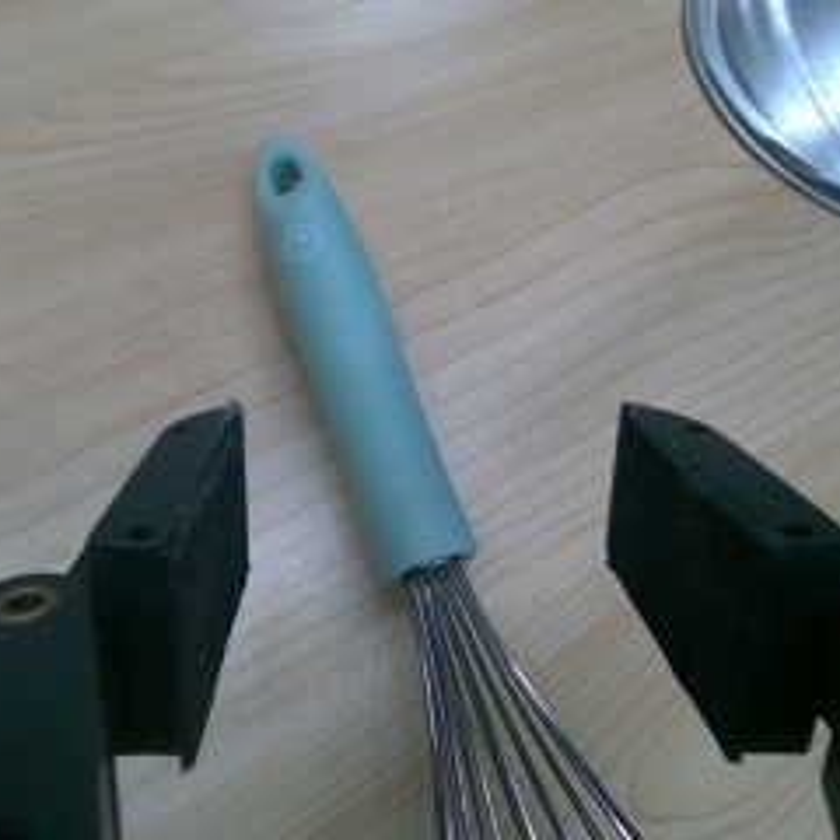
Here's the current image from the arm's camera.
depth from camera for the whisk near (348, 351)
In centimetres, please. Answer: 17.3 centimetres
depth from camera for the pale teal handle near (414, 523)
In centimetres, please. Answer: 15.6 centimetres
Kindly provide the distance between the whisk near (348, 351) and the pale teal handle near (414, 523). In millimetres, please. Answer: 43 millimetres
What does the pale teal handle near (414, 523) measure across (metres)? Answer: 0.022 metres
